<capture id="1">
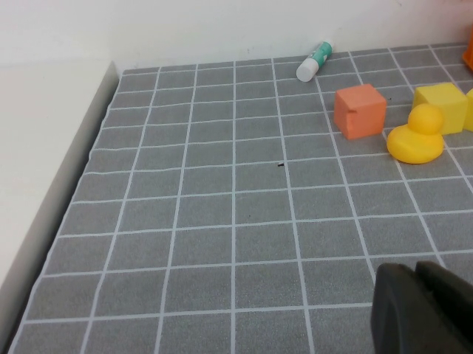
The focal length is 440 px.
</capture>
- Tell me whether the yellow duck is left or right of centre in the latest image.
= right
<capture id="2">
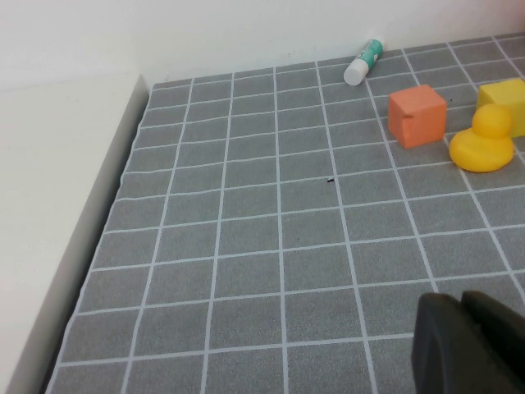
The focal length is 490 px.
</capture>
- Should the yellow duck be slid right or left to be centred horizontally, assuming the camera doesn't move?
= left
